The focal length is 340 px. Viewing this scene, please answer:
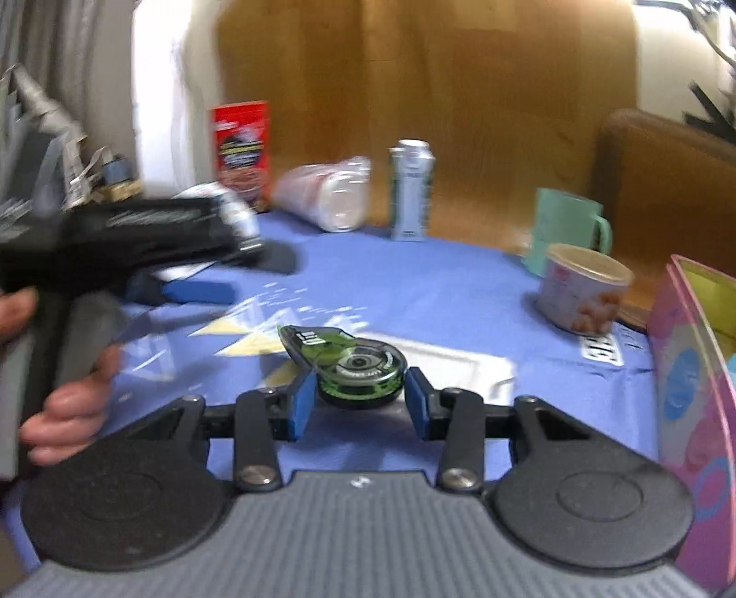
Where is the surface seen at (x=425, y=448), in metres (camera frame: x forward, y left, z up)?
(0.159, -0.035, -0.077)

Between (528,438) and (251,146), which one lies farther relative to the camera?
(251,146)

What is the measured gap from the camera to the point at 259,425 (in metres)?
0.08

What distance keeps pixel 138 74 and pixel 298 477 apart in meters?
0.85

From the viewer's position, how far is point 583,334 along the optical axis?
23.6cm

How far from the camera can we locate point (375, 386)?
12.9 centimetres

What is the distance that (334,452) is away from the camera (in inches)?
6.22

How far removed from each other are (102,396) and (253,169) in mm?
445

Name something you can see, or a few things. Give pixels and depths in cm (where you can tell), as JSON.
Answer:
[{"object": "green correction tape dispenser", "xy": [350, 361], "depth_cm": 14.1}, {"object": "pink box", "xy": [690, 405]}, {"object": "blue tablecloth", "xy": [414, 285], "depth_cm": 31.6}]

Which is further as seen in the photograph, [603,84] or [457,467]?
[603,84]

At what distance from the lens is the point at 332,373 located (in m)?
0.13

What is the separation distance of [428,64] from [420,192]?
205 millimetres

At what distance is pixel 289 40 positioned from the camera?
479 millimetres

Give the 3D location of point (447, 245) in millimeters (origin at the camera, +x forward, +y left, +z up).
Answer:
(422, -115, 63)

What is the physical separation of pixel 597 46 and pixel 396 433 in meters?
0.50

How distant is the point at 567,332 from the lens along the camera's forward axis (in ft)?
0.79

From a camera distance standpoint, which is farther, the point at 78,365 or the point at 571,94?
the point at 571,94

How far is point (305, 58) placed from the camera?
487mm
